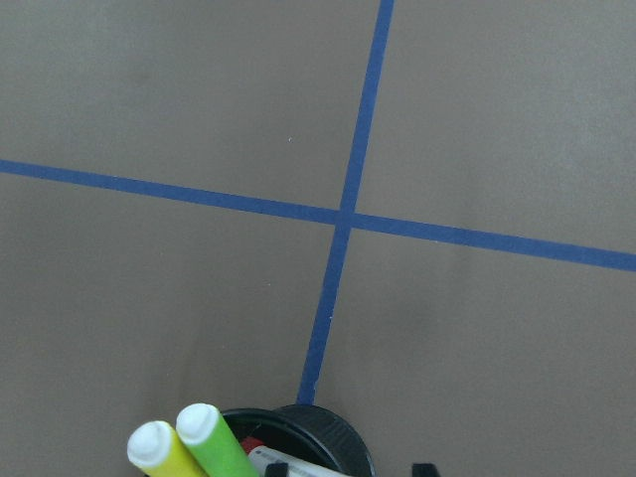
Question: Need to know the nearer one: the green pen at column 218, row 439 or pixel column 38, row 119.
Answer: The green pen at column 218, row 439 is the nearer one.

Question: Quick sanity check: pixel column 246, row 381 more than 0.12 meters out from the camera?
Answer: Yes.

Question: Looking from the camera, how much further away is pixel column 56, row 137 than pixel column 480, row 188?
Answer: Depth difference is 0.075 meters.

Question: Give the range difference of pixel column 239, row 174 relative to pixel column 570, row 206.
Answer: Just about 0.048 meters.

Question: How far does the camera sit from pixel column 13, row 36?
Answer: Roughly 0.397 meters.

